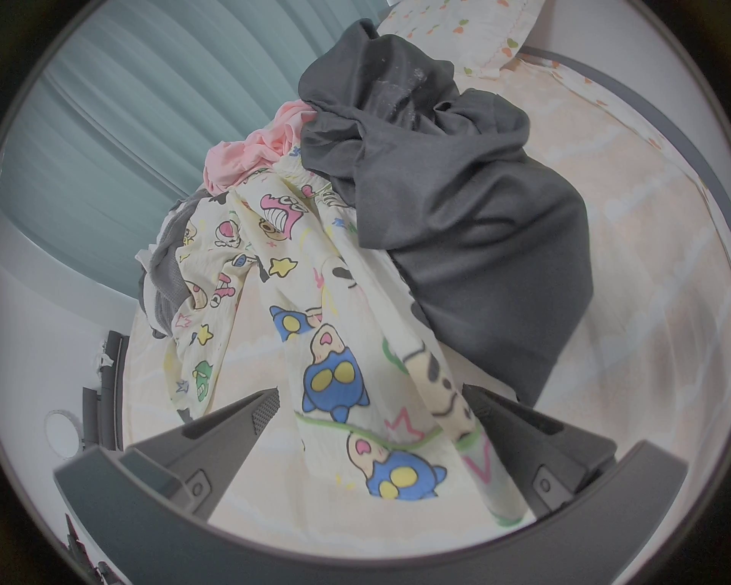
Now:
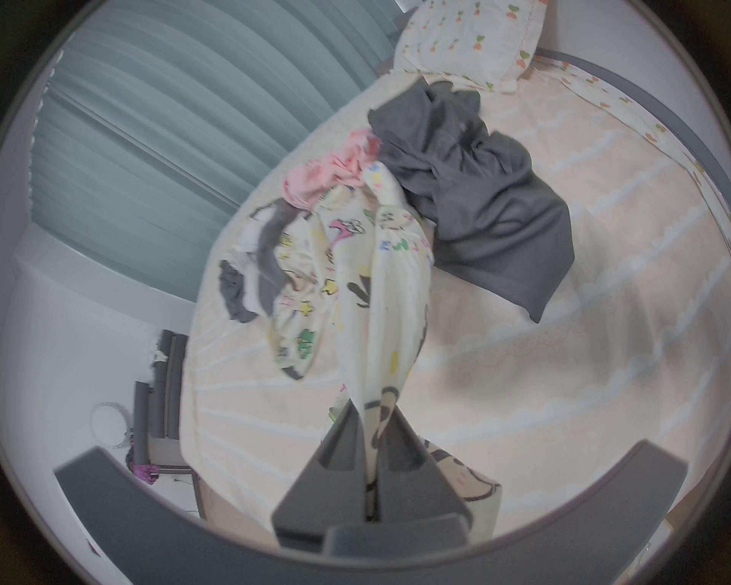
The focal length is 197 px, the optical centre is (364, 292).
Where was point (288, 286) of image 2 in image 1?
[187, 302]
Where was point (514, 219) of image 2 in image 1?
[504, 218]
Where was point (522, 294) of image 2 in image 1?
[510, 356]
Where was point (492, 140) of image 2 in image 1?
[465, 99]
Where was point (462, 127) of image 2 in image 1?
[417, 75]
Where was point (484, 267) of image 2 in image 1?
[442, 302]
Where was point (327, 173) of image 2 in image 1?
[250, 154]
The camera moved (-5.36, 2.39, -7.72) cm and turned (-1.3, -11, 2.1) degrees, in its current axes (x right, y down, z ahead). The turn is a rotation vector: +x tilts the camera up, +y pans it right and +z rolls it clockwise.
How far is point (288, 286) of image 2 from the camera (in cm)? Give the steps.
Match in image 1: (187, 302)
Lens distortion: too large to triangulate
Depth by eye: about 30.4 cm
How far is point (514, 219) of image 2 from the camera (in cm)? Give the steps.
Match in image 1: (504, 218)
Lens distortion: too large to triangulate
Depth by eye: about 14.0 cm
